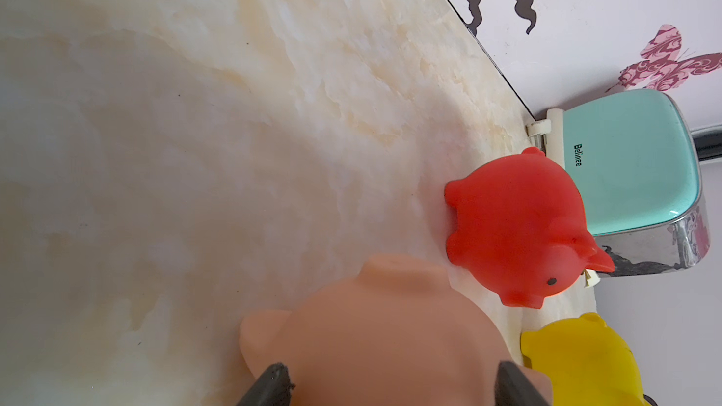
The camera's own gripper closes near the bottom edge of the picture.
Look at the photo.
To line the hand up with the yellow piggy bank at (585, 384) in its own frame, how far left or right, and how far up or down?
Right 189 millimetres / down 204 millimetres.
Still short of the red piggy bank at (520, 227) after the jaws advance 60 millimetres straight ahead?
Yes.
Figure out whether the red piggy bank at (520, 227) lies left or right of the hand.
Right.
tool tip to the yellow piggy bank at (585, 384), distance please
313 millimetres.
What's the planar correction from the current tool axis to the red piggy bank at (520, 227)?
Right 96 millimetres / down 39 millimetres.
